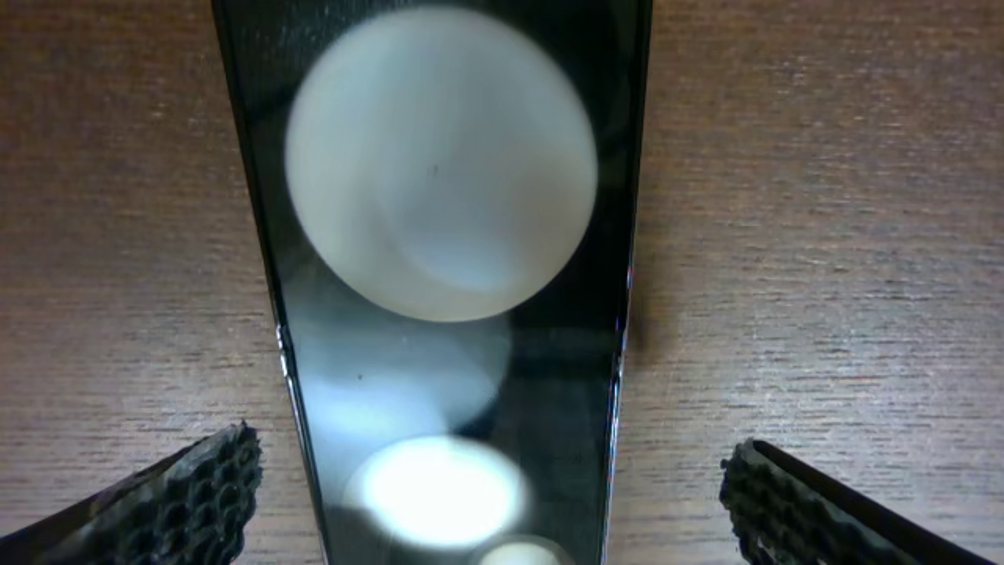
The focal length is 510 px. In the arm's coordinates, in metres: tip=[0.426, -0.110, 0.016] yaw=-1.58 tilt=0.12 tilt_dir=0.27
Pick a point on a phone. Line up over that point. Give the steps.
Phone: pixel (455, 413)
Spot straight below the gripper: (501, 410)
Offset right in the picture ~ -0.010 m
Offset up in the picture ~ -0.002 m
Picture right, in the arm's axes = (cos(yaw), sin(yaw)) = (cos(-1.58), sin(-1.58)) = (-0.009, -1.000)
Picture up, in the arm's axes = (-sin(yaw), cos(yaw)) = (1.000, -0.009)
Move = offset right * picture right + offset up * picture up = -0.010 * (-0.009, -1.000) + (-0.002) * (1.000, -0.009) = (-0.002, 0.010) m
New position = tip + move = (0.426, -0.110) + (-0.002, 0.010) = (0.424, -0.100) m
Distance to move = sqrt((-0.002)**2 + 0.010**2) = 0.010 m
Lined up before the move (within 0.02 m)? 0.010 < 0.02, so yes
